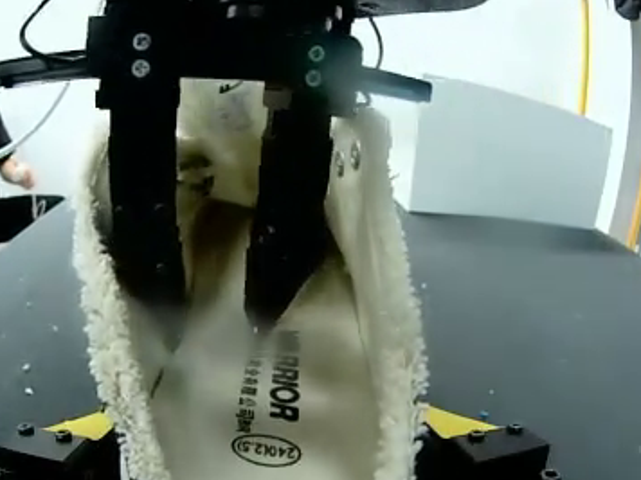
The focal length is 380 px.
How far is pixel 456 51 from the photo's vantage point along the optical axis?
4.480ft

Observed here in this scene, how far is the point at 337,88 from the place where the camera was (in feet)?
0.33

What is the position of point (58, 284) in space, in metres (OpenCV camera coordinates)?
(-0.160, 0.025, 0.193)

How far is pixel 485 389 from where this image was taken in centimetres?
14.6

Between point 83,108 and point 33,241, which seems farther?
point 83,108

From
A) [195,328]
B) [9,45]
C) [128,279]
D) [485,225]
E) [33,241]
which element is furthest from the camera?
[9,45]

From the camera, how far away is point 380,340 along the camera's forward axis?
8.8cm

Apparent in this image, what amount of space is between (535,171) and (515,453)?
1.308 feet

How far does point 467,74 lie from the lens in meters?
1.41

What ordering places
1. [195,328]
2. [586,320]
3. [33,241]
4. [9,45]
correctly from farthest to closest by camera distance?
[9,45] → [33,241] → [586,320] → [195,328]

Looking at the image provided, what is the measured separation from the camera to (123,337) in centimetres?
7.8

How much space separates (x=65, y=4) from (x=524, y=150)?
5.193 ft

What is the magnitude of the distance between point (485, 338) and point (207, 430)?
15.1cm

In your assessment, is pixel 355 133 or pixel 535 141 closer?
pixel 355 133

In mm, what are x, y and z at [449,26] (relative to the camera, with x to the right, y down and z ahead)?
(544, -878, 1318)

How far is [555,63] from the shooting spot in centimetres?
141.2

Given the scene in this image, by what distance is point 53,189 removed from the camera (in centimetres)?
131.6

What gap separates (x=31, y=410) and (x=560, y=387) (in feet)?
0.76

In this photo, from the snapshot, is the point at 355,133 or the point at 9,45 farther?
the point at 9,45

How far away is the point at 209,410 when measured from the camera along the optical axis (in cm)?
9.5

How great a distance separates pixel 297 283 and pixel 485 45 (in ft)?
5.45

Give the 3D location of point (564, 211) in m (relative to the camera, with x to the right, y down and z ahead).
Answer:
(0.307, -0.043, 0.406)

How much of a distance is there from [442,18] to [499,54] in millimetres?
304
